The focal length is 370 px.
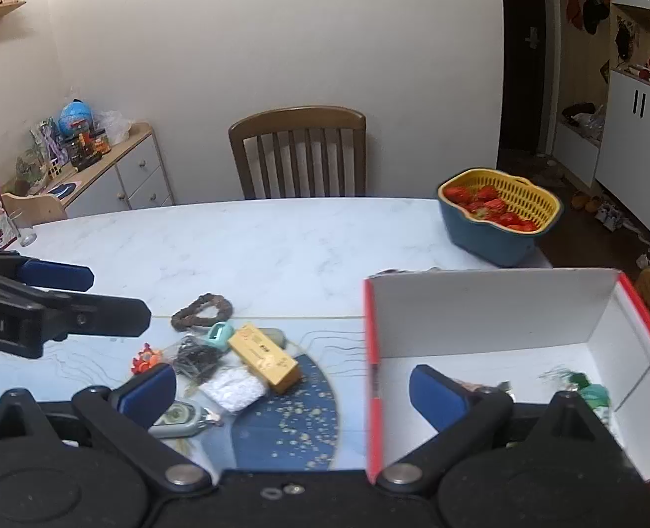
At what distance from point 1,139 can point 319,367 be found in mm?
1168

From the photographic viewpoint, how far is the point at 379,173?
52.91 inches

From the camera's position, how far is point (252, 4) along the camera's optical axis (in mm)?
977

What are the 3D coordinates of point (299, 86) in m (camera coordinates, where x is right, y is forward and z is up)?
(-0.077, 1.157, 0.607)

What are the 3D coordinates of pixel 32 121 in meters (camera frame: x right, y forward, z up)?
(-1.003, 0.918, 0.521)

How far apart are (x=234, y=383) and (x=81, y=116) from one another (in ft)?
4.121

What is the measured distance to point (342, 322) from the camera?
42.5 cm

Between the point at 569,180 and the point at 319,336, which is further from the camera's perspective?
the point at 569,180

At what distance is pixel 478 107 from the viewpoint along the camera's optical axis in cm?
116.9

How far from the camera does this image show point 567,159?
2381 millimetres

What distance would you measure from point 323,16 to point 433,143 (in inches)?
23.39

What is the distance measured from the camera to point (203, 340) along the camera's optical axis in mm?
388

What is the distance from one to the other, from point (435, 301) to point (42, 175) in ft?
3.843

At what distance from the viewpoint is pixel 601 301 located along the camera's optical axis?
1.053 feet

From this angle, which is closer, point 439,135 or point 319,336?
point 319,336

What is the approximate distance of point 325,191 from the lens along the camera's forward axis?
1.308m

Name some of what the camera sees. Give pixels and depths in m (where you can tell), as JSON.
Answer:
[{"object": "white bag", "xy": [233, 389], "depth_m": 0.338}, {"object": "blue mat", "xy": [293, 419], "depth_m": 0.327}, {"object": "brown bead bracelet", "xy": [202, 310]}, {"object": "yellow box", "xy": [263, 357], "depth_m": 0.345}]
